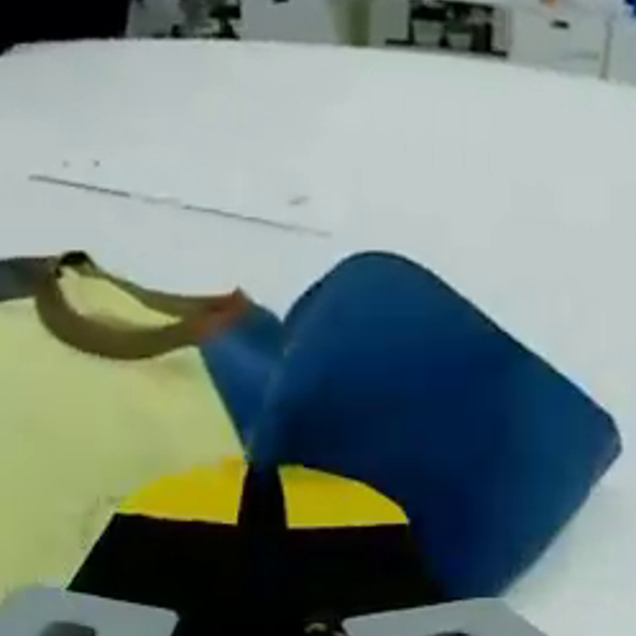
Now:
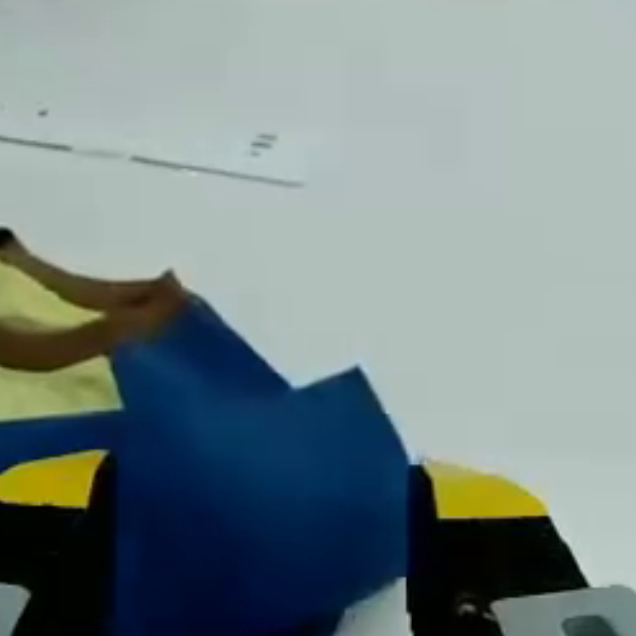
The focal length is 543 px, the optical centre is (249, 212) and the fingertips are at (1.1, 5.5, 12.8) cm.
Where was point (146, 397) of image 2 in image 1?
[235, 381]
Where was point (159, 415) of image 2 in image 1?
[249, 396]
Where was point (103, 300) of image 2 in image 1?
[178, 308]
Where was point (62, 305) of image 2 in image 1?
[144, 310]
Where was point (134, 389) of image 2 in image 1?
[223, 375]
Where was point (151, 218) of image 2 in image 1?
[209, 252]
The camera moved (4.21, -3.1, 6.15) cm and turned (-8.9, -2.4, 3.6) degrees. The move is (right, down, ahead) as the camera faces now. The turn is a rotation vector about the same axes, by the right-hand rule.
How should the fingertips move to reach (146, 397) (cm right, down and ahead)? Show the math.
Same point in image 1: (235, 381)
Lens distortion: small
With the camera's turn undone = (235, 381) rotated by (8.9, 2.4, -3.6) degrees = (266, 292)
Shift in x = 266 − 146 = 120 px
Pixels from centre = 266 − 249 = 17 px
Depth = (focal length × move right − pixels from centre × move ahead) ÷ shift = (543 × 4.21 − 17 × 6.15) ÷ 120 = (2286.03 − 104.55) ÷ 120 = 2181.48 ÷ 120 = 18.2 cm
Right of the camera ≈ -3.6 cm
Down from the camera ≈ 6.5 cm
Offset = (right, down, depth) − fingertips = (-3.6, 6.5, 18.2) − (1.1, 5.5, 12.8) = (-4.7, 1.0, 5.4) cm
Between the fingers? no
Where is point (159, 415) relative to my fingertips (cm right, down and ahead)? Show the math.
Same point in image 1: (249, 396)
Lens distortion: large, but it has little effect on this depth
With the camera's turn undone = (249, 396) rotated by (8.9, 2.4, -3.6) degrees = (280, 305)
Shift in x = 280 − 159 = 121 px
Pixels from centre = 280 − 249 = 31 px
Depth = (focal length × move right − pixels from centre × move ahead) ÷ shift = (543 × 4.21 − 31 × 6.15) ÷ 121 = (2286.03 − 190.65) ÷ 121 = 2095.38 ÷ 121 = 17.3 cm
Right of the camera ≈ -3.0 cm
Down from the camera ≈ 6.9 cm
Offset = (right, down, depth) − fingertips = (-3.0, 6.9, 17.3) − (1.1, 5.5, 12.8) = (-4.1, 1.4, 4.5) cm
Between the fingers? no
